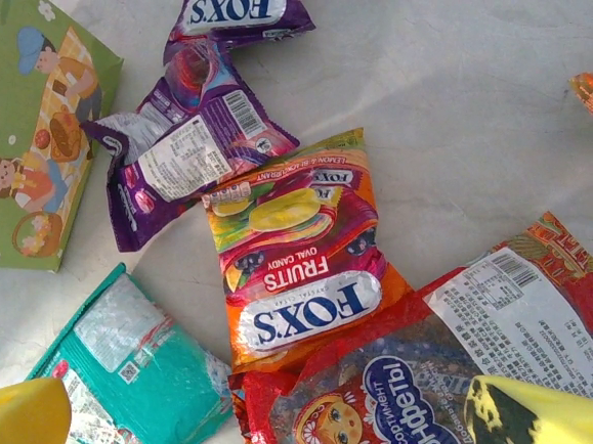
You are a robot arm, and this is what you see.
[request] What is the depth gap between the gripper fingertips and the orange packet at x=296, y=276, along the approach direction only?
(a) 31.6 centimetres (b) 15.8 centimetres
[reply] (b)
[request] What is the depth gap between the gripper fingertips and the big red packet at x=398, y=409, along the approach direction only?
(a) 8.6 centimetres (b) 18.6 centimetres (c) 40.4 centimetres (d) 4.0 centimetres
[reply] (a)
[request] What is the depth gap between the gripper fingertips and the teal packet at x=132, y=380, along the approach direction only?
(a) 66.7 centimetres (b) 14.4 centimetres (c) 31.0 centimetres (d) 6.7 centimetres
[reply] (b)
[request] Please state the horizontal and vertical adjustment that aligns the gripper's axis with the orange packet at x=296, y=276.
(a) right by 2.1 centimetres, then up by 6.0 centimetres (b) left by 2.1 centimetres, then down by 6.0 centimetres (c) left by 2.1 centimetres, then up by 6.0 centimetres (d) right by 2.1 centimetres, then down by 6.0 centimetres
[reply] (d)
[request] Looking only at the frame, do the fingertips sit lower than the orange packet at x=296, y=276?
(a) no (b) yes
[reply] (b)
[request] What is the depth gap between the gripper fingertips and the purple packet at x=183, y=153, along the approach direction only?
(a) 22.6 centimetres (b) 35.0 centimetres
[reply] (a)
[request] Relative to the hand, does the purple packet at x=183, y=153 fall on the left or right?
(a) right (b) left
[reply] (b)
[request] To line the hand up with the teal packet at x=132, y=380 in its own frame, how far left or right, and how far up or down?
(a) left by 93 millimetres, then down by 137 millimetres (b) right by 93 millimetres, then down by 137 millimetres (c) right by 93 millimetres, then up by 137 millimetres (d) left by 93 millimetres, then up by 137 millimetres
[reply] (a)
